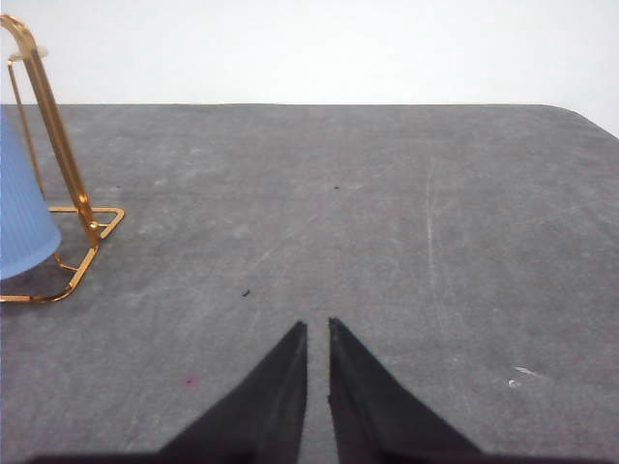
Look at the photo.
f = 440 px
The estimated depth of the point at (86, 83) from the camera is 67 cm.
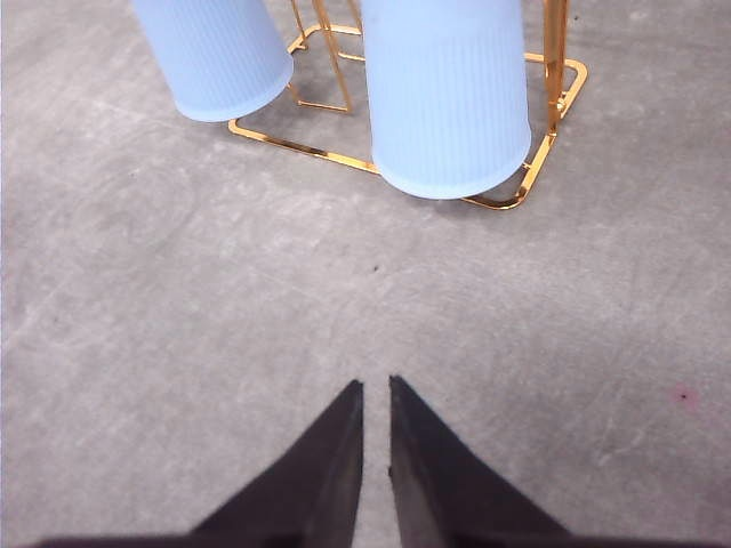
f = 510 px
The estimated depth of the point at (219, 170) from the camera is 36 cm.
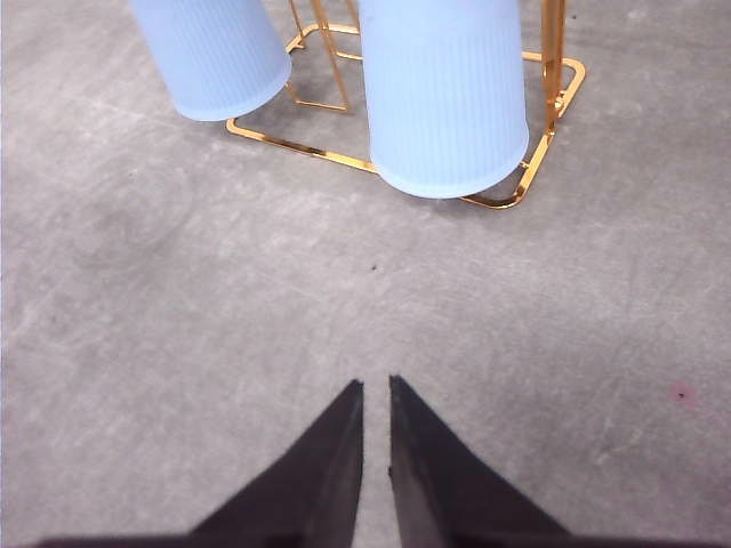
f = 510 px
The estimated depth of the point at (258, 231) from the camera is 32 cm.
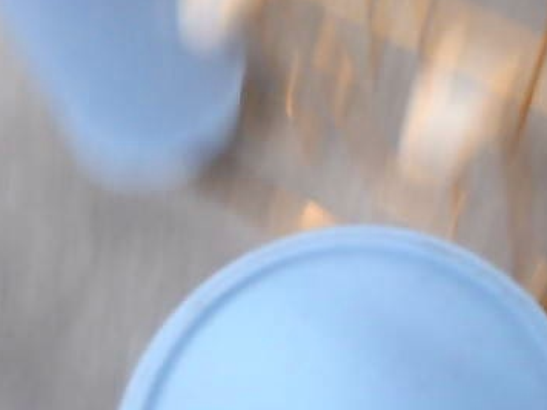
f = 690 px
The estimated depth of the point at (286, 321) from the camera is 9 cm.
